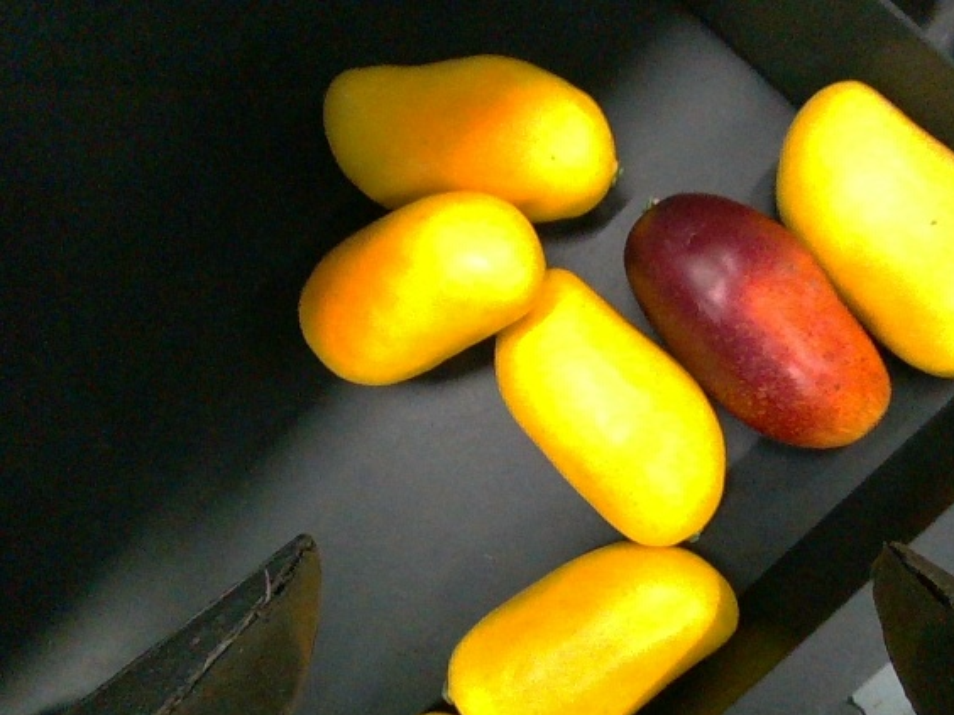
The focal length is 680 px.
**Question:** Which way would a fan aimed from the orange-tinged mango at [423, 284] at the yellow mango at [592, 665] push the air, right or left as seen by the camera?
**Answer:** right

**Question:** After turning the image 90 degrees counterclockwise, is the orange-tinged mango at [423, 284] above or below the red mango at [756, 318]?
**Answer:** below

**Question:** Suppose a coordinate system puts the yellow mango at [592, 665] at a lower x than the red mango at [756, 318]. Toward which image side, left or right, does x increase?
**Answer:** right

